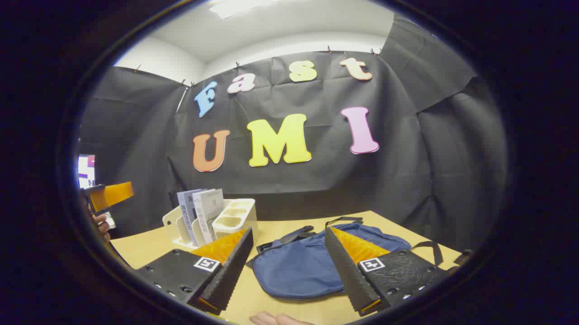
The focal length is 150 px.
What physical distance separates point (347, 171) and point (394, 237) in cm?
47.6

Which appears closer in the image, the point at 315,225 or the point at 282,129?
the point at 315,225

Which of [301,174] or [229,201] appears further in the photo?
[301,174]

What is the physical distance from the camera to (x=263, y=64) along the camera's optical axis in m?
0.889

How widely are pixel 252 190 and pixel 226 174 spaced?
0.211m

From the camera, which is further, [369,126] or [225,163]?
[225,163]

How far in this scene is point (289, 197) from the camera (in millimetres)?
790

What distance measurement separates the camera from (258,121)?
868 mm

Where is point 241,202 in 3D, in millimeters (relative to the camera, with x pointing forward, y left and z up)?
(576, 189, -122)

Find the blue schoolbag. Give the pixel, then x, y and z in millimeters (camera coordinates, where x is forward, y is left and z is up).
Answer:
[307, 266], at (311, -51, -262)

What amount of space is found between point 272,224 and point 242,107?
0.883 meters

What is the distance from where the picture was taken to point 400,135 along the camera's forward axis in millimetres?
673

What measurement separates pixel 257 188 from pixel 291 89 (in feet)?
2.492

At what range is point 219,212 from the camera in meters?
0.531

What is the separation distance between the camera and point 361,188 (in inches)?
29.12

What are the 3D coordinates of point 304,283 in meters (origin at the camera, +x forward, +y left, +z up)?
(0.239, -0.036, -0.264)

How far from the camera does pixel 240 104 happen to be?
91.0 centimetres

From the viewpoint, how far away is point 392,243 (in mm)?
316
